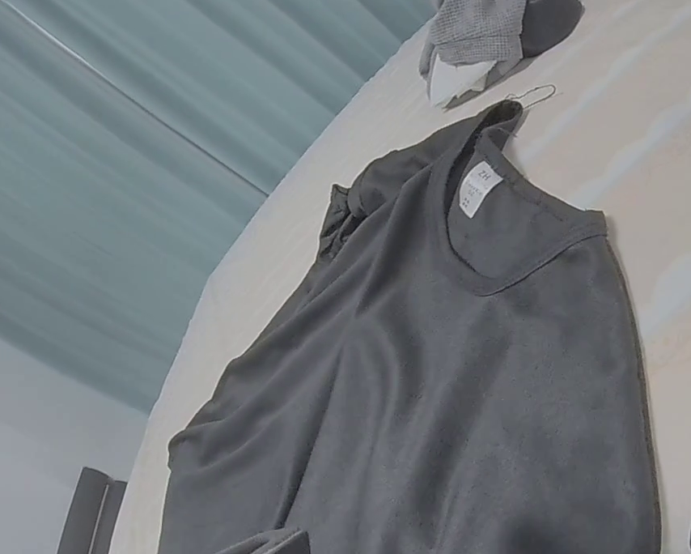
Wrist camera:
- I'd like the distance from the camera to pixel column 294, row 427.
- 278 mm
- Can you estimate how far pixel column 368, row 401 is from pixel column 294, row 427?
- 84 mm
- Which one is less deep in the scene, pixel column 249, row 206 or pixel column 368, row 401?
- pixel column 368, row 401
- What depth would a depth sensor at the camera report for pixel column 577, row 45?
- 270 mm
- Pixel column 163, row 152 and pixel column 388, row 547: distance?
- 1804 mm
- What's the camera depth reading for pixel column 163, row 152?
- 1682 mm
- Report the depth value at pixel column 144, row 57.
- 1488 mm
